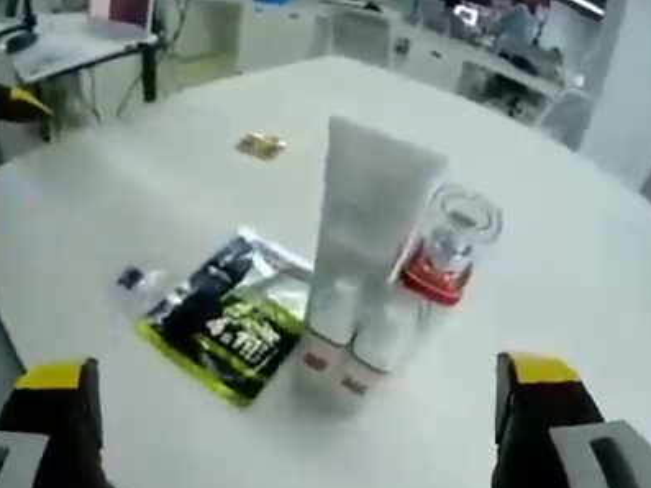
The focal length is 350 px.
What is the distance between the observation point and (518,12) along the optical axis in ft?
9.578

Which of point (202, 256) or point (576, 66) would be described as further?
point (576, 66)

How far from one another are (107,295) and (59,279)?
6.1cm

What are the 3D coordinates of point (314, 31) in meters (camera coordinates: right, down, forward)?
(-0.063, -1.559, 2.219)

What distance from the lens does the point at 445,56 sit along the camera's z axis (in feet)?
6.465

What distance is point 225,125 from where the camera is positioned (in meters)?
0.548

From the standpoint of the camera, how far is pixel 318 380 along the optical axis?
21.8cm

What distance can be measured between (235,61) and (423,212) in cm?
345.9

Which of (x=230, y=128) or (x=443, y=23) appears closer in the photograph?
(x=230, y=128)

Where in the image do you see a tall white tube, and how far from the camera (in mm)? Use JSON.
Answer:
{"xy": [364, 233], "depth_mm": 184}

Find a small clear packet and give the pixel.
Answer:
(130, 287)

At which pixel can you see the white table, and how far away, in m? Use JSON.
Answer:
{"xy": [568, 257], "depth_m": 0.435}

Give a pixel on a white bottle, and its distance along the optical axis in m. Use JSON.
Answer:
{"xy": [384, 334], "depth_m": 0.170}

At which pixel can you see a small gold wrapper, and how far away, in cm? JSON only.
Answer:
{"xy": [261, 144], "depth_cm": 51.3}

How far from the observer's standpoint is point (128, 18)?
480 millimetres

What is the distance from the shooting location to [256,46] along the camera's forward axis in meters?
2.572

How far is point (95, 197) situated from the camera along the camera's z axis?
1.176 ft

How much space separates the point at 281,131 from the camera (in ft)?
1.829

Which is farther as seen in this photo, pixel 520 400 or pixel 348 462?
pixel 348 462

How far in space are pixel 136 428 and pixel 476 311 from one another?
32.5 cm

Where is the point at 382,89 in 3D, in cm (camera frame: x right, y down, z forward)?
(15.8, -40.7, 84.9)

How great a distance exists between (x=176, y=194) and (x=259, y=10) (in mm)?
2728
